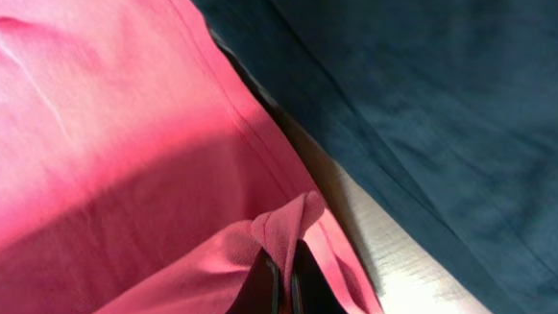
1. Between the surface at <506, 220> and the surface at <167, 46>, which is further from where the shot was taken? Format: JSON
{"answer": "surface at <167, 46>"}
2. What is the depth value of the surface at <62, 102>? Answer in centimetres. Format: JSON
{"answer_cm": 20.0}
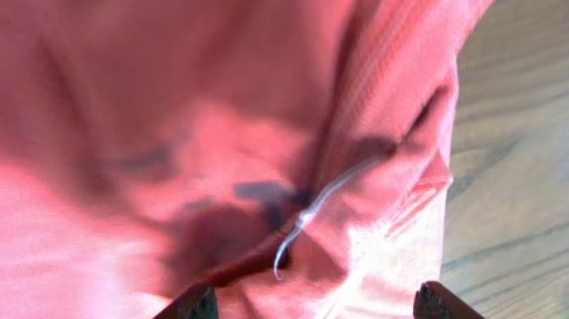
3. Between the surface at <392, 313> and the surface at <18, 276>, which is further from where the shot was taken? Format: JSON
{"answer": "surface at <392, 313>"}
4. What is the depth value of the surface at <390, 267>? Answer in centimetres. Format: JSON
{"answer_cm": 20.5}
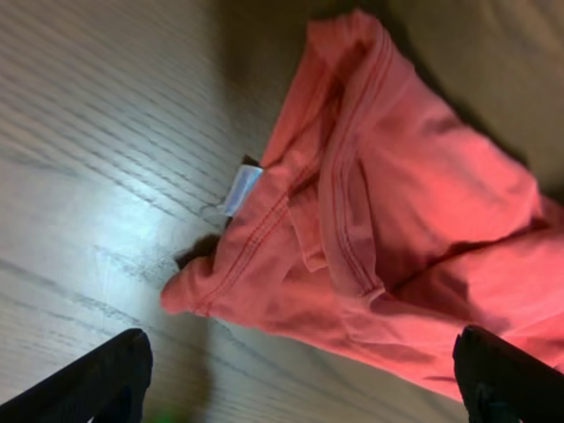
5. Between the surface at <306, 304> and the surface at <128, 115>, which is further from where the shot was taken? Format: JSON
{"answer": "surface at <306, 304>"}
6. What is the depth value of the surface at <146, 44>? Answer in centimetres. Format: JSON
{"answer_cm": 18.6}
